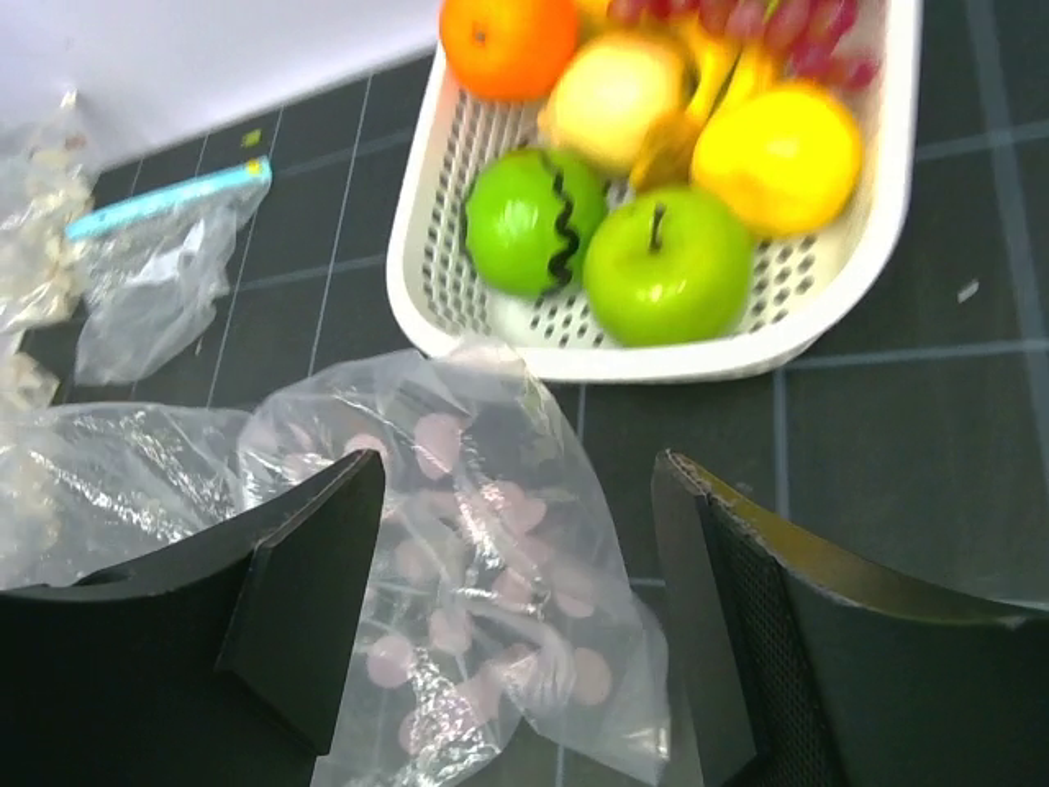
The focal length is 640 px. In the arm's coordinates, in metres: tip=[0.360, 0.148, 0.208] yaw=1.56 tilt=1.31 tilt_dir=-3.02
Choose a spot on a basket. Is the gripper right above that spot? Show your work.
Basket: pixel (771, 332)
Going straight down, the gripper lands at: (699, 572)
Error right in the image ~ 0.054 m
Error up in the image ~ 0.072 m
Image right, in the arm's axes = (cos(yaw), sin(yaw)) = (cos(1.56), sin(1.56)) = (0.011, 1.000)
Image up, in the arm's axes = (-sin(yaw), cos(yaw)) = (-1.000, 0.011)
Move = error right * image right + error up * image up = 0.054 * (0.011, 1.000) + 0.072 * (-1.000, 0.011) = (-0.071, 0.055) m
New position = tip + move = (0.360, 0.148) + (-0.071, 0.055) = (0.289, 0.203) m
Distance to move = sqrt((-0.071)**2 + 0.055**2) = 0.090 m
Lined up (within 0.02 m)? 0.090 >= 0.02, so no
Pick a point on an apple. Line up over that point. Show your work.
Apple: pixel (667, 263)
Going straight down, the gripper lands at: (699, 572)
Error right in the image ~ 0.017 m (measured parallel to the ground, though from here the point appears left of the landing spot)
Error up in the image ~ 0.120 m
Image right, in the arm's axes = (cos(yaw), sin(yaw)) = (cos(1.56), sin(1.56)) = (0.011, 1.000)
Image up, in the arm's axes = (-sin(yaw), cos(yaw)) = (-1.000, 0.011)
Move = error right * image right + error up * image up = 0.017 * (0.011, 1.000) + 0.120 * (-1.000, 0.011) = (-0.120, 0.018) m
New position = tip + move = (0.360, 0.148) + (-0.120, 0.018) = (0.240, 0.166) m
Distance to move = sqrt((-0.120)**2 + 0.018**2) = 0.121 m
Lined up before moving (within 0.02 m)? 0.121 >= 0.02, so no
